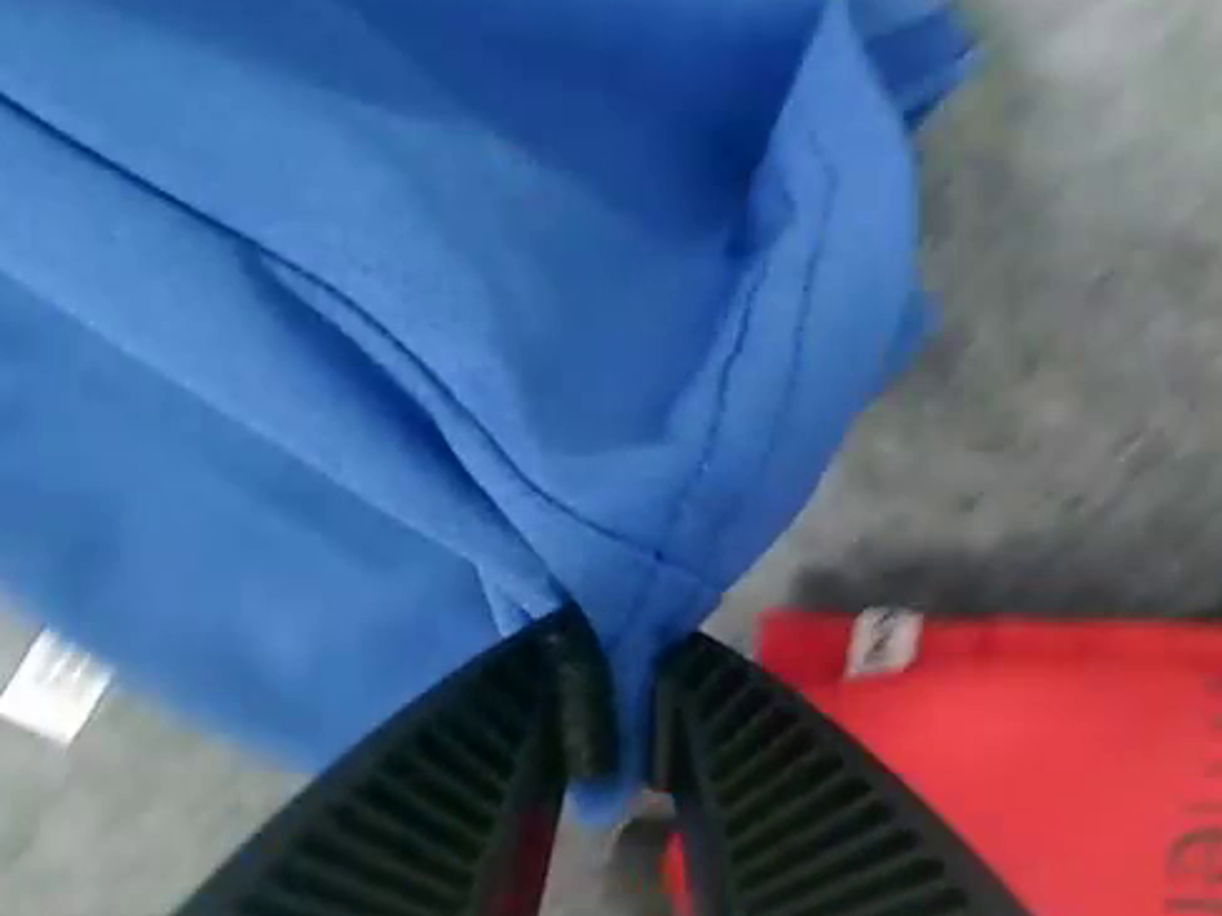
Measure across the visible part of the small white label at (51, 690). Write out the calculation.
Physical size: about 1.6 cm
Endpoints: (15, 668), (92, 715)
Size in the image = sqrt((92 - 15)^2 + (715 - 668)^2) = 90 px
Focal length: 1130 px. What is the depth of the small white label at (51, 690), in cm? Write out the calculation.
Distance from the camera = focal length * physical size / size in the image = 1130 * 1.6 / 90 = 20.1 cm
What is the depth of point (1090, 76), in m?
0.20
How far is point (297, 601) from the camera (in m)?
0.20
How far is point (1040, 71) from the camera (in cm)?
19.4
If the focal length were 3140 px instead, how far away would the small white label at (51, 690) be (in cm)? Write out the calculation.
Distance from the camera = focal length * physical size / size in the image = 3140 * 1.6 / 90 = 55.8 cm
